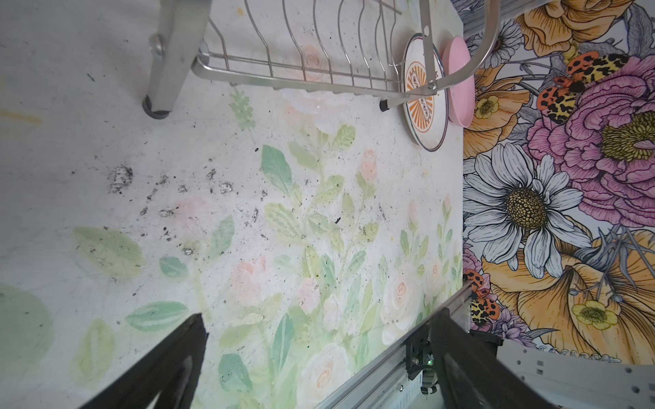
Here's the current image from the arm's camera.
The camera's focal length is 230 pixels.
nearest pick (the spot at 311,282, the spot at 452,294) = the spot at 311,282
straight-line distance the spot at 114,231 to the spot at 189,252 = 49 mm
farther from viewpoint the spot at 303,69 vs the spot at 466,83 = the spot at 466,83
